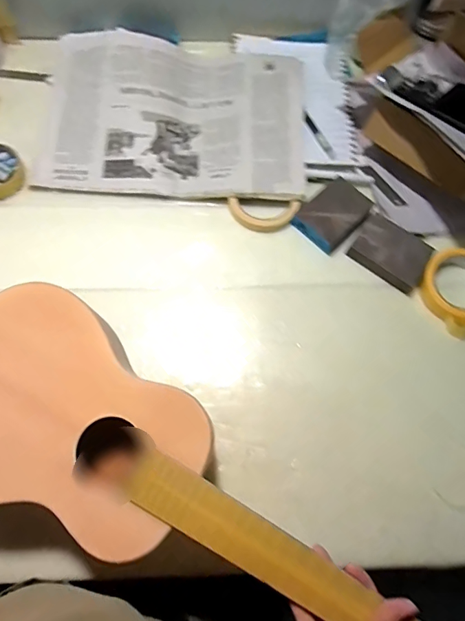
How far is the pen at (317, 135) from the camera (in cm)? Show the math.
Edge pixels: (303, 112), (334, 159)
Physical span across the line of sight ≈ 8.3 cm
Span in pixels = √((334 − 303)² + (159 − 112)²) = 56 px
Focal length ≈ 440 px
Depth = focal length × physical span / span in pixels = 440 × 8.3 / 56 = 65.2 cm
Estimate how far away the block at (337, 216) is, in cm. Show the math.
Edge pixels: (355, 188), (308, 239)
Physical span across the line of sight ≈ 9.6 cm
Span in pixels = √((355 − 308)² + (239 − 188)²) = 69 px
Depth = focal length × physical span / span in pixels = 440 × 9.6 / 69 = 61.2 cm
